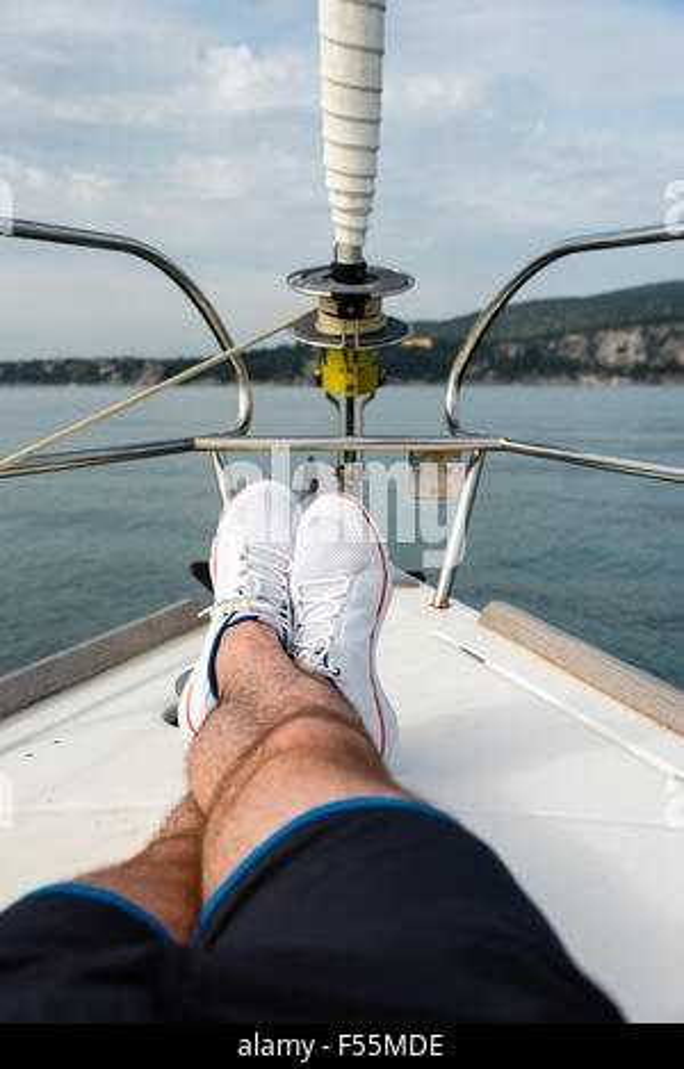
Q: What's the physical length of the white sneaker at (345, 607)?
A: 28.0 centimetres.
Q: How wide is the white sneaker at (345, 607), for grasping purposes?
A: 10.0 centimetres.
